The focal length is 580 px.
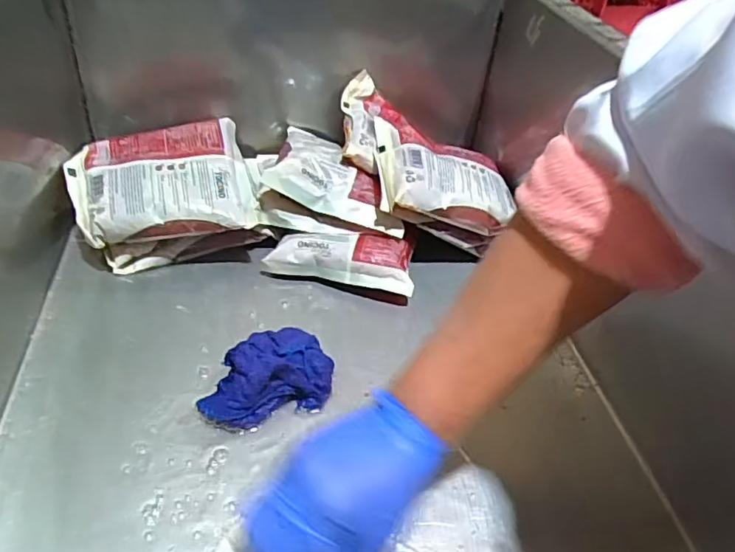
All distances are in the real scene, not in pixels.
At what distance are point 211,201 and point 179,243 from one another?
5.0 cm

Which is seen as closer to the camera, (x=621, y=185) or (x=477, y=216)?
(x=621, y=185)

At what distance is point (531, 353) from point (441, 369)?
0.174 ft

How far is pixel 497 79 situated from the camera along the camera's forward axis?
645 millimetres

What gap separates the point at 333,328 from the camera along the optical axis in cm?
51.8

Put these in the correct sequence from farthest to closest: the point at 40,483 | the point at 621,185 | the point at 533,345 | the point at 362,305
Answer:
the point at 362,305, the point at 40,483, the point at 533,345, the point at 621,185

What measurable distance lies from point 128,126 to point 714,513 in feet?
2.369

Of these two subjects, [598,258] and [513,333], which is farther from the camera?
[513,333]

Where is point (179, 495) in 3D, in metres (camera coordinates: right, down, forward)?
(-0.125, 0.147, 0.385)

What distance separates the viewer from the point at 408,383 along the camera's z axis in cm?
34.8

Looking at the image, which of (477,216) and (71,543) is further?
(477,216)

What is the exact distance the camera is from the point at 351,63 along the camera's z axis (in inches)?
30.67

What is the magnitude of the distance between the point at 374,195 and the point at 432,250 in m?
0.082

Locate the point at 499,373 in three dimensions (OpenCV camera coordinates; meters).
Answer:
(0.075, 0.055, 0.326)

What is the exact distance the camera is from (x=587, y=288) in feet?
1.010

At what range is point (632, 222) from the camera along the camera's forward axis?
0.282 m

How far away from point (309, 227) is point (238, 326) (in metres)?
0.125

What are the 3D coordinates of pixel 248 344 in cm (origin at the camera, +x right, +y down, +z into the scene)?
(-9.0, 5.2, 43.5)

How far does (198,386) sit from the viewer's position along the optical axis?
0.456 m

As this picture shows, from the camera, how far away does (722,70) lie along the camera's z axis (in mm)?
221

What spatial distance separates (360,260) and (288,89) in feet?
0.887

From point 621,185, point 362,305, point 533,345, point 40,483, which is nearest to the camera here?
point 621,185

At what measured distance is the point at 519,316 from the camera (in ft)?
1.044
